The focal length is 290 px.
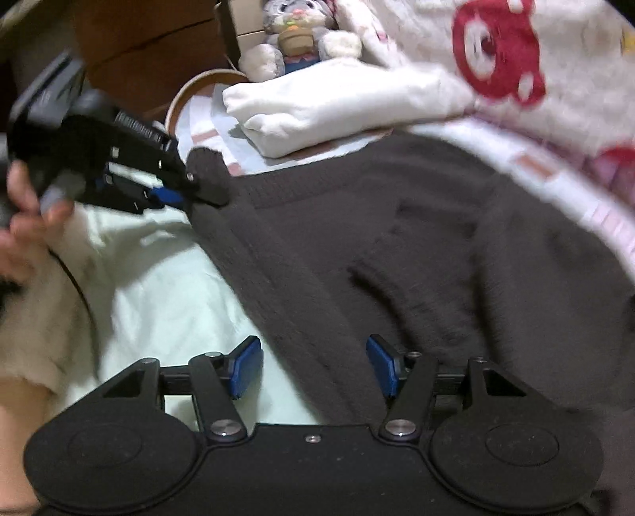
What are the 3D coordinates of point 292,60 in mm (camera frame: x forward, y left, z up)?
(621, 61, 553)

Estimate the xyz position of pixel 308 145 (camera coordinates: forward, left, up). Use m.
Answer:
(0.376, 0.011, 0.175)

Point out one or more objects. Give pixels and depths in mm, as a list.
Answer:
- plush rabbit (298, 31): 588 mm

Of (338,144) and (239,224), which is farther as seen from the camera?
(338,144)

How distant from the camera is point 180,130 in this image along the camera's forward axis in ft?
1.821

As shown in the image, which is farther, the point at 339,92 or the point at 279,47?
the point at 279,47

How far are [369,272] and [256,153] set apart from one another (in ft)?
1.080

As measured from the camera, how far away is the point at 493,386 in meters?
0.077

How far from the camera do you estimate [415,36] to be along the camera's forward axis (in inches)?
19.26

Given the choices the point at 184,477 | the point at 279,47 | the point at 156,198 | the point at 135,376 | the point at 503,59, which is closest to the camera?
the point at 184,477

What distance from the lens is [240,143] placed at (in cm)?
48.2

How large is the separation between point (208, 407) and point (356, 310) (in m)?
0.139

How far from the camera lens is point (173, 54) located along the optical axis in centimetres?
48.9

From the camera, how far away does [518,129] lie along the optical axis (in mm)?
378

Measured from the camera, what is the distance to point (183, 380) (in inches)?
3.34

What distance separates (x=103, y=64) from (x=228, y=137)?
0.400 meters

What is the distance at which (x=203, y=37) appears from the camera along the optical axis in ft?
1.612

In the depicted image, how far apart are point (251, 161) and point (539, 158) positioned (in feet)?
1.539
